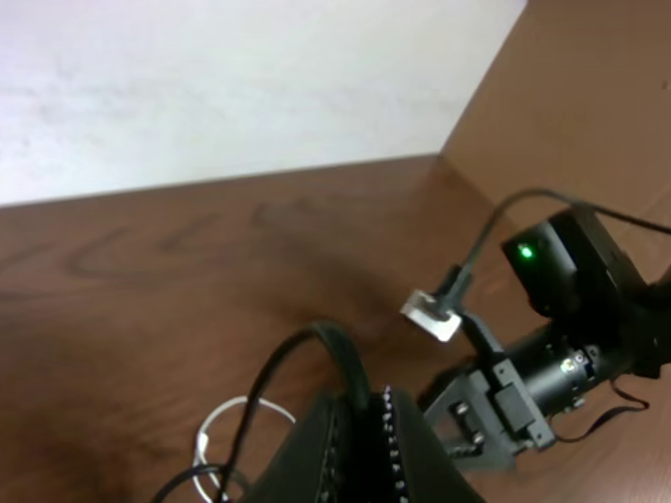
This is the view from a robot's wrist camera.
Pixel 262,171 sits 73.6 centimeters from the camera.
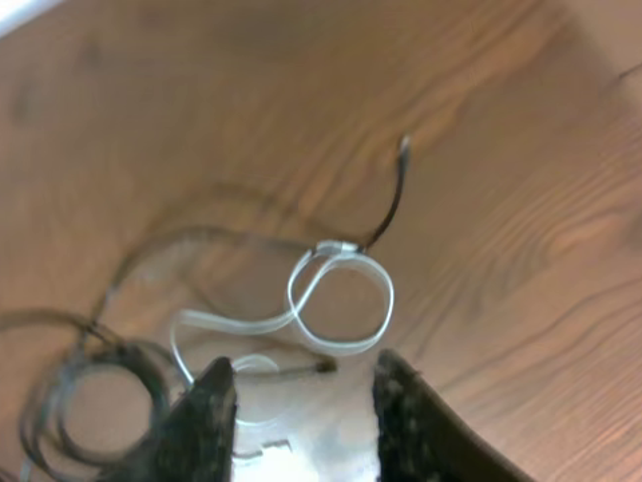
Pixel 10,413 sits 40.3 centimeters from the camera.
